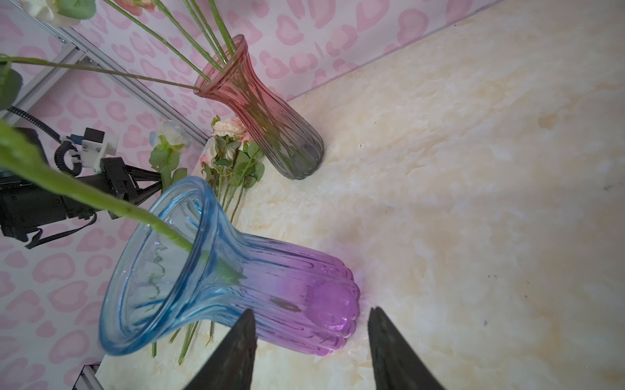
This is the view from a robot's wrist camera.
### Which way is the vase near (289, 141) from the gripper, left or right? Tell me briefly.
Left, no doubt.

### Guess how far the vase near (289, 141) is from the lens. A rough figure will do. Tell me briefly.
0.37m.

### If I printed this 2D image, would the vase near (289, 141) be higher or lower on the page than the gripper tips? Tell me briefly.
The vase near (289, 141) is higher in the 2D image.

